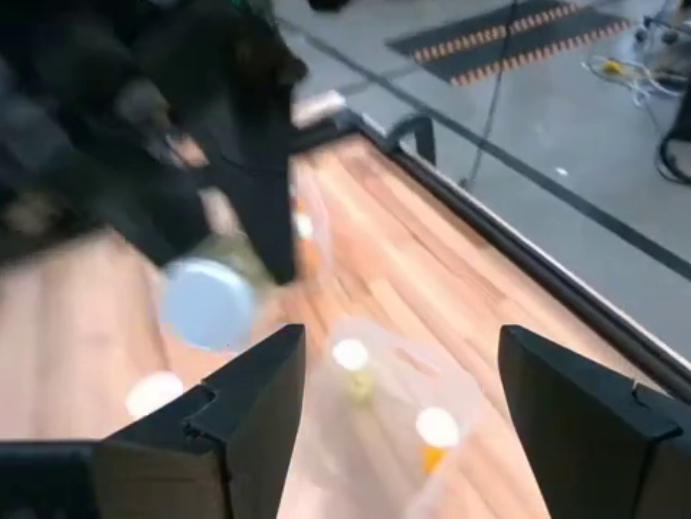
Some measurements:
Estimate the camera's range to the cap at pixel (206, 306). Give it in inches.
Close to 5.9 in.
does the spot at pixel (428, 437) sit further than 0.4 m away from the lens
No
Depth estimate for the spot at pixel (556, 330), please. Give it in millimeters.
The depth is 473 mm.
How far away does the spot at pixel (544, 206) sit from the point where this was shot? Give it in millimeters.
Close to 2218 mm.
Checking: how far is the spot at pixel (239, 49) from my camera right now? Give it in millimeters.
Its depth is about 148 mm.
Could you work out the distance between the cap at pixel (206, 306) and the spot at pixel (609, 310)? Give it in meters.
Looks like 0.442 m.
